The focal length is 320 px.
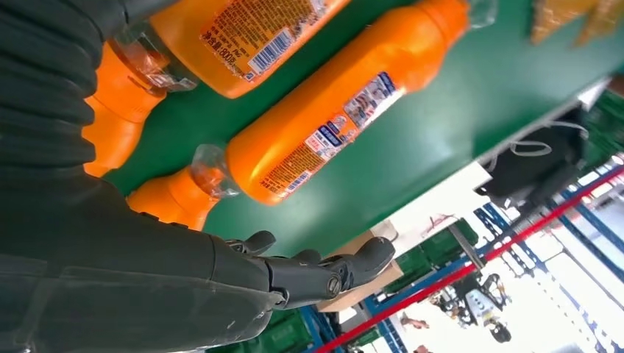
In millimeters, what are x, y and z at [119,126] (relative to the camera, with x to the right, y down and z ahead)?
(-142, -40, 234)

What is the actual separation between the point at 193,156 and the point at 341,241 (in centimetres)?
52.9

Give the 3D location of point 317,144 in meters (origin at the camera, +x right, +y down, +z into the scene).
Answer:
(0.007, -0.037, 0.330)

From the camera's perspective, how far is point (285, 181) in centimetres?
34.3

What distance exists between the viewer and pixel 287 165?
13.10 inches

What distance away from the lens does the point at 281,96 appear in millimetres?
342

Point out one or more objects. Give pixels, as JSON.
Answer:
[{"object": "labelled bottle", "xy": [331, 125]}]

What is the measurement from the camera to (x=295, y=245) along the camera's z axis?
695 mm

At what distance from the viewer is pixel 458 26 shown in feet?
1.056

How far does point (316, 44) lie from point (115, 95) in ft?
0.614

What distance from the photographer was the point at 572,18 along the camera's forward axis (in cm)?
47.6

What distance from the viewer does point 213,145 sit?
34.5 centimetres

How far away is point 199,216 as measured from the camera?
346 mm
